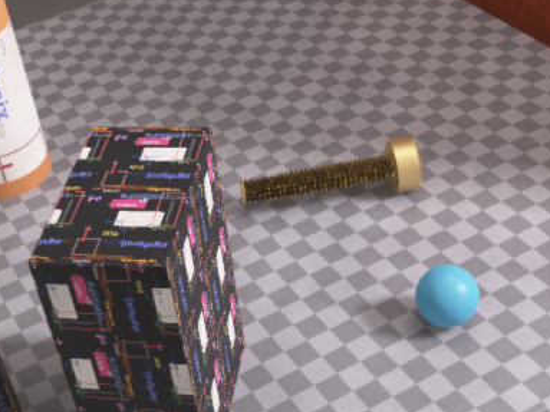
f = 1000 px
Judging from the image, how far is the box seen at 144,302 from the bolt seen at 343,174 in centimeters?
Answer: 28.3 centimeters
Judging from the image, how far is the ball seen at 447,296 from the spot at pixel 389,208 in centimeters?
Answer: 12.9 centimeters
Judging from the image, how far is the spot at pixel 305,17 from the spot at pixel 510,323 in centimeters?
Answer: 41.8 centimeters
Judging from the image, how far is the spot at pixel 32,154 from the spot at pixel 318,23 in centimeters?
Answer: 30.8 centimeters
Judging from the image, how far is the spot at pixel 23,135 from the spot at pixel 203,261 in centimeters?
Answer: 29.0 centimeters
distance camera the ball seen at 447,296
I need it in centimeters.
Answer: 59.0 centimeters
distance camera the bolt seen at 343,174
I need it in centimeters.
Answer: 70.5 centimeters
